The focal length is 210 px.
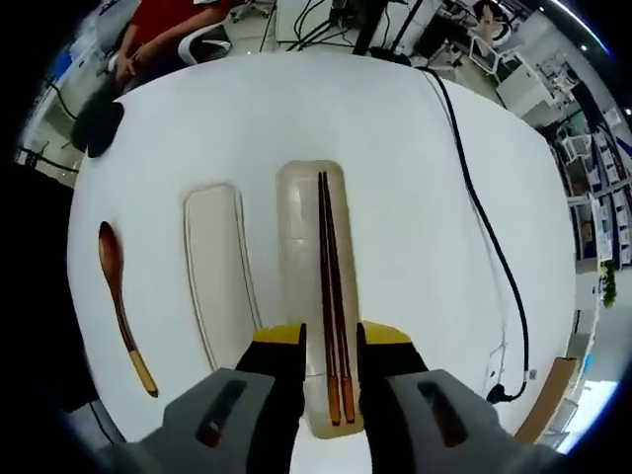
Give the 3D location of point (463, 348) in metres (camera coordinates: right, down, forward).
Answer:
(0.154, 0.133, 0.171)

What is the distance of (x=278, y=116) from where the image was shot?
0.606ft

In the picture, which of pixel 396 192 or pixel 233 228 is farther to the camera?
pixel 396 192

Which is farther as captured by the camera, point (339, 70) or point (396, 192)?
point (339, 70)

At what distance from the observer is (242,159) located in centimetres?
17.0

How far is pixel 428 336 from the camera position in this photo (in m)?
0.168

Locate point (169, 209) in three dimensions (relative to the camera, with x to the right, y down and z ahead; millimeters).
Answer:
(-143, -19, 150)

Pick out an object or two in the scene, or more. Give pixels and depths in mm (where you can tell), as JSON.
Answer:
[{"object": "cutlery case", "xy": [297, 248], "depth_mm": 162}, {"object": "white table", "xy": [415, 157], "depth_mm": 203}, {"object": "lid", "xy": [217, 276], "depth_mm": 148}, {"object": "chopsticks", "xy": [331, 295], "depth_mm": 157}, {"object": "wooden spoon", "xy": [119, 306]}]

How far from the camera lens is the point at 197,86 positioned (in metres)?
0.178

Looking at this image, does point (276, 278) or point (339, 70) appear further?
point (339, 70)

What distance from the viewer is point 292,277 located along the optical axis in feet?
0.514

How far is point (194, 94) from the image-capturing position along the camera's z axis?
0.574 ft

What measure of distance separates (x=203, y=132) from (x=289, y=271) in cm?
16.2

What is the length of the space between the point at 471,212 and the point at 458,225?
0.104 ft

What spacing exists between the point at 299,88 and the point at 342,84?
53mm

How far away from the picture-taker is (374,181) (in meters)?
0.188

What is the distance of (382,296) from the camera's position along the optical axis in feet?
0.552

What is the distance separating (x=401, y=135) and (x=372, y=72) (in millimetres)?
115
